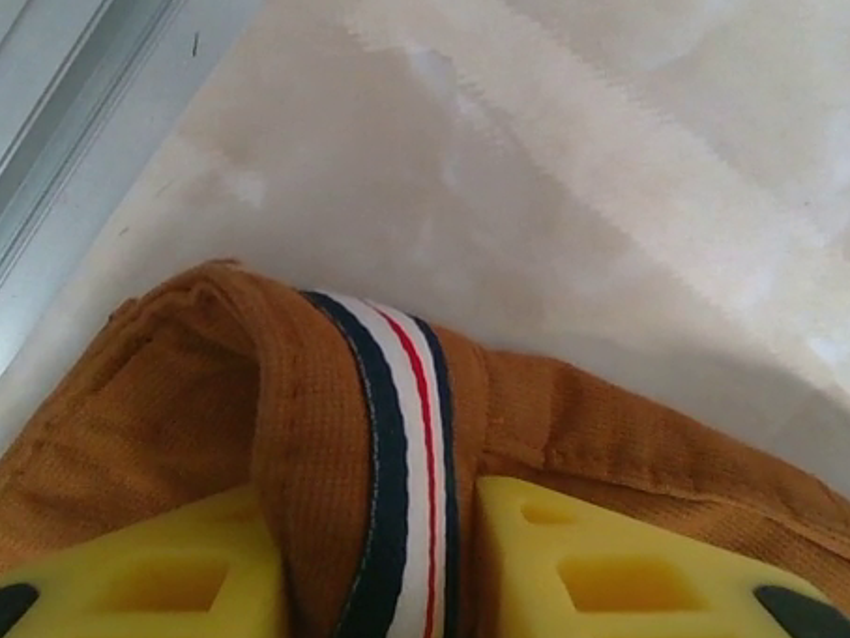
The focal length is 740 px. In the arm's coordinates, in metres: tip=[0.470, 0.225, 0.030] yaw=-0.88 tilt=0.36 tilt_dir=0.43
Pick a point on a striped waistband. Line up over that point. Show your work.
Striped waistband: at (390, 405)
Going straight down, the gripper lands at: (394, 510)
Error right in the picture ≈ -0.002 m
Error up in the picture ≈ 0.020 m
Picture right, in the arm's axes = (cos(yaw), sin(yaw)) = (cos(-0.88), sin(-0.88)) = (0.637, -0.771)
Picture up, in the arm's axes = (-sin(yaw), cos(yaw)) = (0.771, 0.637)
Move = error right × picture right + error up × picture up = -0.002 × (0.637, -0.771) + 0.020 × (0.771, 0.637) = (0.014, 0.014) m
New position = tip + move = (0.470, 0.225) + (0.014, 0.014) = (0.484, 0.239) m
Length of the move = √(0.014² + 0.014²) = 0.01980 m
Already lined up (within 0.02 m)? 0.01980 < 0.02, so yes
